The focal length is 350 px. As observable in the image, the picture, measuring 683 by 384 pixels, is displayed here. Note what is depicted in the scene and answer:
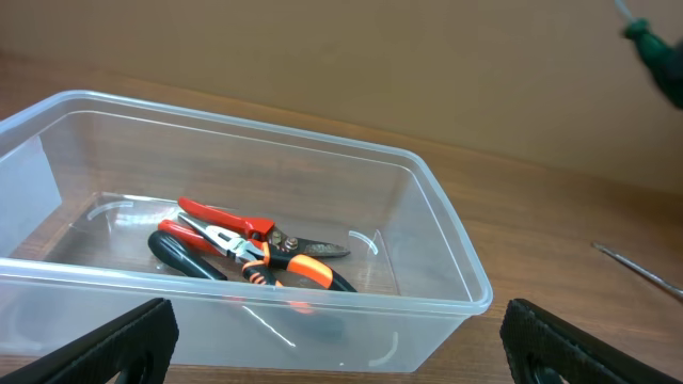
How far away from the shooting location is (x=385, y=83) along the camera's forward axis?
567 millimetres

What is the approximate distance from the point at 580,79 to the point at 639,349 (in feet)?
1.47

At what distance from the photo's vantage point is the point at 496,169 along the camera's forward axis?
609mm

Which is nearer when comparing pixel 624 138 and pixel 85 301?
pixel 85 301

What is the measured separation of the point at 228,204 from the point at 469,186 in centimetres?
35.7

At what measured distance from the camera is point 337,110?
0.59 meters

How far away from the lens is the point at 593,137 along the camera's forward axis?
2.177 ft

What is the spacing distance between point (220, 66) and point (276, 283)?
1.308 ft

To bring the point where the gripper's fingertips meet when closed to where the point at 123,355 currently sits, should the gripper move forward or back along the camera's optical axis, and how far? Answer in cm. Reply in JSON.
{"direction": "back", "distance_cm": 2.3}

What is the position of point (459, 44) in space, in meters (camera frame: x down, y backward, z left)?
(-0.233, -0.540, -0.181)

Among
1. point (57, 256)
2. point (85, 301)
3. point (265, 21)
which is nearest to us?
point (85, 301)

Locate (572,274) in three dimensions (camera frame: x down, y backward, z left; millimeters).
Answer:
(97, -410, -273)

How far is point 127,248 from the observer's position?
0.901 feet

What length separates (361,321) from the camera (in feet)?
0.64

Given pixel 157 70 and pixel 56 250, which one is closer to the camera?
pixel 56 250

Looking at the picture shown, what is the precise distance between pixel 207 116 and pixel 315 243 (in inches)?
5.65

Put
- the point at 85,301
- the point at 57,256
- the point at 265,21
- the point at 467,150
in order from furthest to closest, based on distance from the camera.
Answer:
the point at 467,150
the point at 265,21
the point at 57,256
the point at 85,301

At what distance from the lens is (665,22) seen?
1.790 feet

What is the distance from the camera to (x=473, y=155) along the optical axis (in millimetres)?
632

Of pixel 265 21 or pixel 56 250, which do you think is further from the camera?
pixel 265 21

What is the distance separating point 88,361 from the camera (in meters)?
0.06

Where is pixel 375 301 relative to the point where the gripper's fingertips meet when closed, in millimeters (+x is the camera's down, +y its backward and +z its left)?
(22, -83, -17)

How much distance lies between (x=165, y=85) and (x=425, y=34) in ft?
1.33

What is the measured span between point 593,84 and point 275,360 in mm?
679

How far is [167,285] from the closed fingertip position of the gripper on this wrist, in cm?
9.6

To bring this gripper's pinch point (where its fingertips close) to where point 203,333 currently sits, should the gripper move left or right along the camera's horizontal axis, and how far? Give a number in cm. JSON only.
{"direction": "left", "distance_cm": 7.6}

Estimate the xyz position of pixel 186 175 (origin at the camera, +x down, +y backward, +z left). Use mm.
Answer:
(-16, -310, 141)
